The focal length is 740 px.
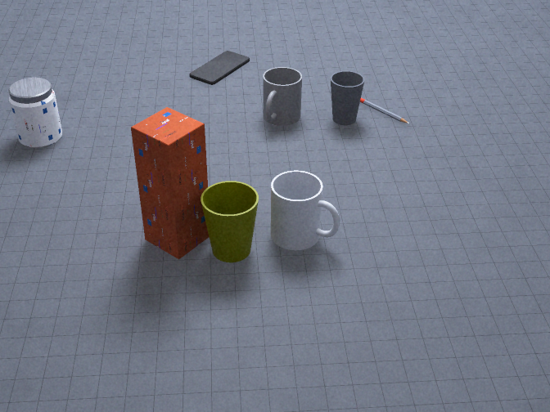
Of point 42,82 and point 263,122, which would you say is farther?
point 263,122

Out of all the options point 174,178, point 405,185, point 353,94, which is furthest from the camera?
point 353,94

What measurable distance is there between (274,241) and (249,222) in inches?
3.78

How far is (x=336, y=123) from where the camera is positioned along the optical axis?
147.2cm

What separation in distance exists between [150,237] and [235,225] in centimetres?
16.5

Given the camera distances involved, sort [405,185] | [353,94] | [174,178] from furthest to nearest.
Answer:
[353,94] → [405,185] → [174,178]

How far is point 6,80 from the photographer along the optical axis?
160.0 centimetres

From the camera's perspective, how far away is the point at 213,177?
1324 mm

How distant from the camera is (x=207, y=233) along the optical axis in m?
1.19

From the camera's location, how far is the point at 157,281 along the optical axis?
1112 millimetres

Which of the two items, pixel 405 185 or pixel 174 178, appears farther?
pixel 405 185

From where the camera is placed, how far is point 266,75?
1457 mm

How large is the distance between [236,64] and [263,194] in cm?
47.5

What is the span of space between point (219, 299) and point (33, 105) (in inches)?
21.26

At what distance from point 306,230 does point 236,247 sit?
114 mm

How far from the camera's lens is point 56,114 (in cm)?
138.1

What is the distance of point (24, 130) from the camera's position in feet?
4.48

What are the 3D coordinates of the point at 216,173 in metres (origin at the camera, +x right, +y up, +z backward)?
(-0.106, 0.058, -1.334)

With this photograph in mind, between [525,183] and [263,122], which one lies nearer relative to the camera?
[525,183]

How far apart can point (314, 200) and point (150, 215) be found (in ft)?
0.83

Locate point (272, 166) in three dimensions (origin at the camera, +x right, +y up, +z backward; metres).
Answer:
(-0.004, 0.073, -1.354)

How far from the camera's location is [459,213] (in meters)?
1.25

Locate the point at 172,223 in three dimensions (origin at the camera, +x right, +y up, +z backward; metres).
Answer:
(-0.154, -0.026, -1.112)
